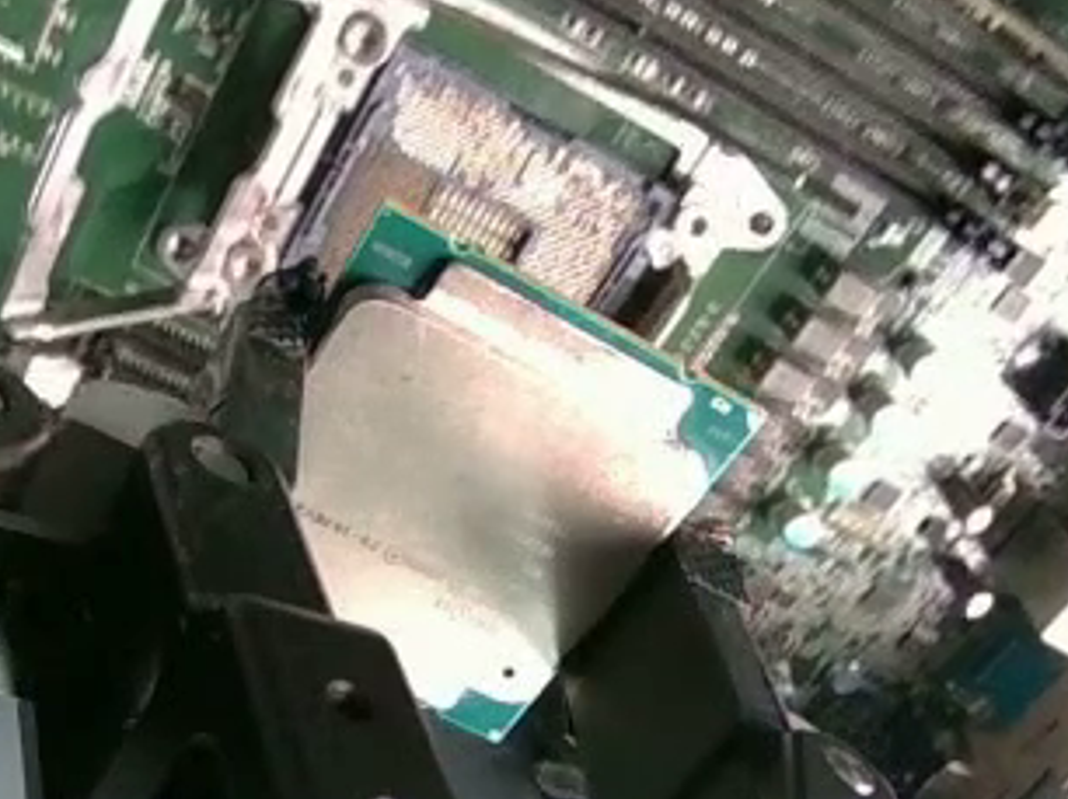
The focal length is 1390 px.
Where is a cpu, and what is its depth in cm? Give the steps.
Location: (486, 507)
Endpoints: (304, 371), (625, 581)
Span in pixels = sqrt((625 - 304)^2 + (581 - 371)^2) = 384 px
Physical span: about 4.3 cm
Depth = focal length * physical span / span in pixels = 1390 * 4.3 / 384 = 15.6 cm
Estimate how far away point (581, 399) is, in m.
0.14
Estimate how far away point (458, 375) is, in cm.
14.3
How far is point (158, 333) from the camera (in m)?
0.27
